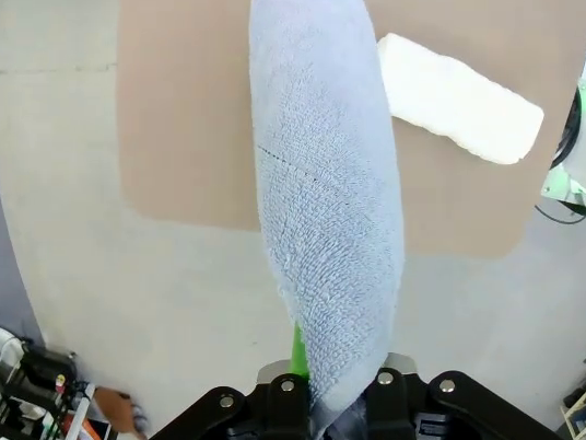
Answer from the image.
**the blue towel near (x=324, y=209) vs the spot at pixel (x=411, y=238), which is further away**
It would be the spot at pixel (x=411, y=238).

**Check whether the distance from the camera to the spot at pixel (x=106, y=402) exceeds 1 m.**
yes

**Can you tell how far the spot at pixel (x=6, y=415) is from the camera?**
The depth is 1.749 m.

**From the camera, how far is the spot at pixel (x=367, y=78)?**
It's about 0.148 m away.

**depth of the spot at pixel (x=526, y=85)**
Roughly 0.431 m.

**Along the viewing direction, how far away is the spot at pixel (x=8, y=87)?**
Roughly 1.245 m from the viewpoint.

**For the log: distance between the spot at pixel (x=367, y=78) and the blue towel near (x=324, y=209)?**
Somewhere around 0.061 m.

